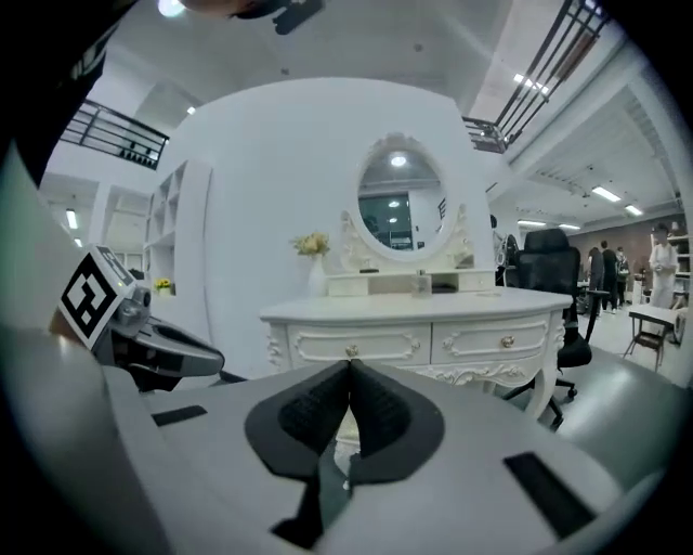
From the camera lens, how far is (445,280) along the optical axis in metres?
0.61

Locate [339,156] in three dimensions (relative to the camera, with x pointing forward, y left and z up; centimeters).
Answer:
(84.4, 5.4, 71.7)

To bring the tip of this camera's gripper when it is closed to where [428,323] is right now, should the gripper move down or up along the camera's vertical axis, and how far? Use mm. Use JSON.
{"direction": "down", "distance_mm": 60}

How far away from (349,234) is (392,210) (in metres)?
0.26

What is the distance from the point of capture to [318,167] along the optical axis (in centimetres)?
87.2

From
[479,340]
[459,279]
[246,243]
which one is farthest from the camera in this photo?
[246,243]

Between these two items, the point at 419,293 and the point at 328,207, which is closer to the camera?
the point at 419,293

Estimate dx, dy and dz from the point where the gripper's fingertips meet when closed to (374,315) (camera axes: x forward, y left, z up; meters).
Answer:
(0.278, -0.068, -0.038)

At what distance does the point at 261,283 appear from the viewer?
99.6 centimetres

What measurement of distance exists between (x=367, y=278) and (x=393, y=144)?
0.78 m

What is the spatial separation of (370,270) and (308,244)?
1.086 feet

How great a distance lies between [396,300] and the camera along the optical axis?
0.54 m

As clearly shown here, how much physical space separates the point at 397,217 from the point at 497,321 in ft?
2.15

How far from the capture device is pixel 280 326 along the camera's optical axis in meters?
0.45

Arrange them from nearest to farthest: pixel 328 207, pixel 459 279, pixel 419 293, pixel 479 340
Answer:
pixel 479 340
pixel 419 293
pixel 459 279
pixel 328 207

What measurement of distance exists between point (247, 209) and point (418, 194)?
1.11 metres

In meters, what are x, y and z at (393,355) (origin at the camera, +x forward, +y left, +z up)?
(0.396, -0.117, -0.199)

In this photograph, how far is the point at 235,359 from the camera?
110.4 cm

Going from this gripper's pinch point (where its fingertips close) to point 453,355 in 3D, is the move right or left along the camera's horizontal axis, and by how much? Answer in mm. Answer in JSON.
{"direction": "right", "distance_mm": 280}

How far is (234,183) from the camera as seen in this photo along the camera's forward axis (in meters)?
1.04

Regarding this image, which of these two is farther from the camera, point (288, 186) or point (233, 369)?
point (233, 369)

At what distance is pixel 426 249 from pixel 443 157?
560 millimetres

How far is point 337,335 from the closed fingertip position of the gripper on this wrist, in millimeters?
313

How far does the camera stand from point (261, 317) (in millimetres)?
447

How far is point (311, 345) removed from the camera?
0.42 m

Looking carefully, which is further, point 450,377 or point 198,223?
point 198,223

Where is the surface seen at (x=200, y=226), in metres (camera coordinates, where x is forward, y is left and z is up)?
(1.120, 1.293, 0.455)
